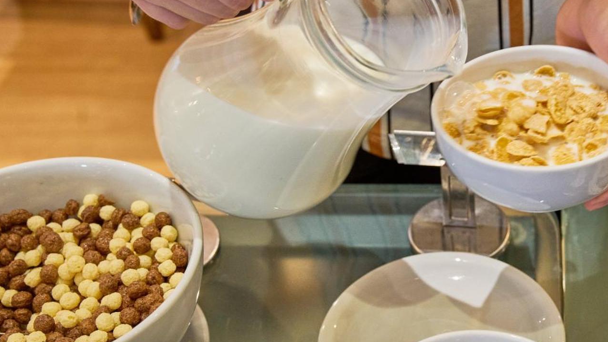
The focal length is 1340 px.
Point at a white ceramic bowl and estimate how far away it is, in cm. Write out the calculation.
Position in the image: (534, 177)
Opposite edges: (465, 64), (591, 196)
Apparent span = sqrt((591 - 465)^2 + (196 - 64)^2) = 182 px
Physical span: about 11.5 cm
Depth = focal length * physical span / apparent span = 1340 * 11.5 / 182 = 84.7 cm
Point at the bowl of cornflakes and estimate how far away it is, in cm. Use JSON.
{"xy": [534, 127], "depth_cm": 87.6}
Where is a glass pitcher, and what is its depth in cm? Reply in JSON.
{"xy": [306, 77], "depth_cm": 81.0}
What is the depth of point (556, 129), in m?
0.885
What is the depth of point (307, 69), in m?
0.809
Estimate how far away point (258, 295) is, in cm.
92.8
